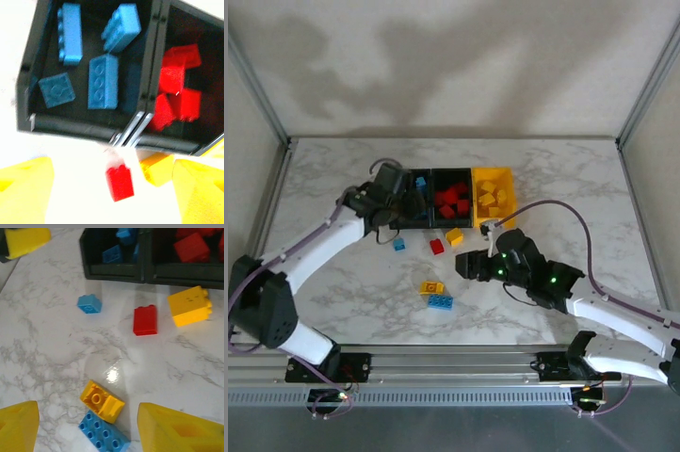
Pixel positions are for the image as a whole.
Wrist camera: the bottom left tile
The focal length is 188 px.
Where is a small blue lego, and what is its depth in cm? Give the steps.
Position in the image: (89, 304)
Opposite edges: (76, 305), (101, 303)
Size in pixels = √((101 − 76)² + (305 − 303)²) = 25 px
Real size ≈ 4.4 cm
Distance from the camera = focal length × real size / size in pixels = 188 × 4.4 / 25 = 33.1 cm
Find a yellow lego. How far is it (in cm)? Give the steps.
Position in the image: (189, 306)
Opposite edges: (185, 290), (195, 322)
Size in pixels = √((195 − 185)² + (322 − 290)²) = 34 px
Real size ≈ 4.2 cm
Distance from the camera = focal length × real size / size in pixels = 188 × 4.2 / 34 = 23.2 cm
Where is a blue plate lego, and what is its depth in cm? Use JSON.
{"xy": [104, 437], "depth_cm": 22.6}
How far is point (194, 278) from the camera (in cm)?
22.8
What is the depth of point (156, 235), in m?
0.24
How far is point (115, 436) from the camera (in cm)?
22.3
